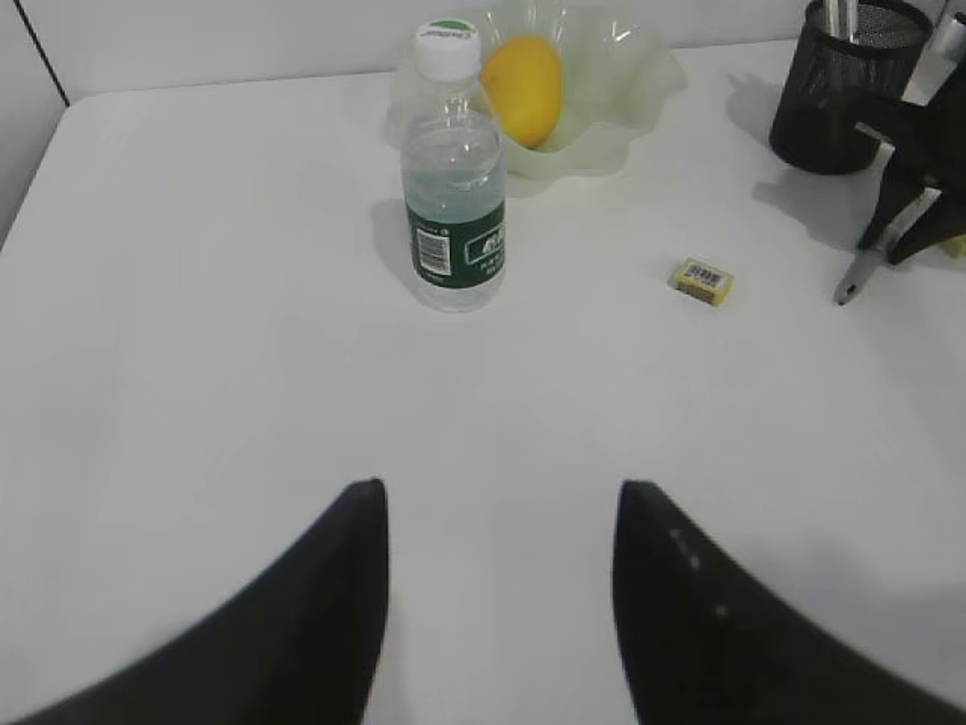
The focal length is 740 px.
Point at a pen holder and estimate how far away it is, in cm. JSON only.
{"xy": [817, 136], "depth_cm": 53.6}
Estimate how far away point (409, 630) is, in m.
0.344
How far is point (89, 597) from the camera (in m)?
0.358
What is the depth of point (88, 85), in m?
0.645
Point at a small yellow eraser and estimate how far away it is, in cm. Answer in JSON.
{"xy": [699, 280], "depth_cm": 47.3}
